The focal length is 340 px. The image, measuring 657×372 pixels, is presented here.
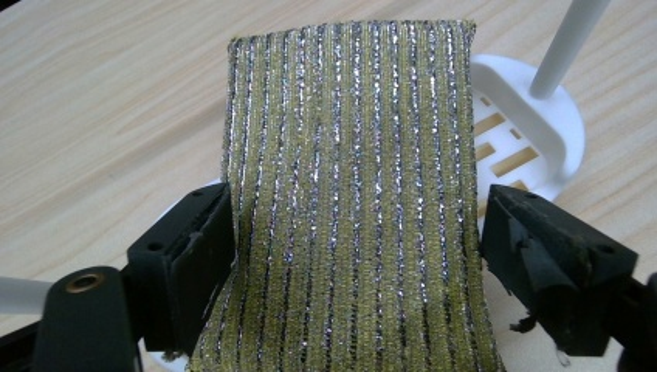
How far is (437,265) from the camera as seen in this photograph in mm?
84

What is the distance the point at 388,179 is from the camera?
0.092m

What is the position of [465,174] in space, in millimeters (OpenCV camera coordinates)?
(37, -3, 90)

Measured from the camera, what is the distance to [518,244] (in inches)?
2.99

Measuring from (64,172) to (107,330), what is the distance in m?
0.177

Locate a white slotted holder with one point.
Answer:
(543,132)

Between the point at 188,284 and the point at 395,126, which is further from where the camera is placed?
the point at 395,126

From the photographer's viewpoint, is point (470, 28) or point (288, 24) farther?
point (288, 24)

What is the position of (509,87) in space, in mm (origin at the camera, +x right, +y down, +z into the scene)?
(63, -34, 117)

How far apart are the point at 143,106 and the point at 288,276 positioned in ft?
0.510

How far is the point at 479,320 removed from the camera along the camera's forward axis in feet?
0.263

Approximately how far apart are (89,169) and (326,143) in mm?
154

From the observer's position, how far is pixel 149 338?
0.219ft

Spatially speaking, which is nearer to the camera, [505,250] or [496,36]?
[505,250]

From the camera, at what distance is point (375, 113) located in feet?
0.320

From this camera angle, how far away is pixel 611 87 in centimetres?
13.7

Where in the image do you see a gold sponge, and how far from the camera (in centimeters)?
[352,155], 9.5 centimeters

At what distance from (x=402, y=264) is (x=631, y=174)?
0.104 m

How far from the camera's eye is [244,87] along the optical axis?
0.108 meters
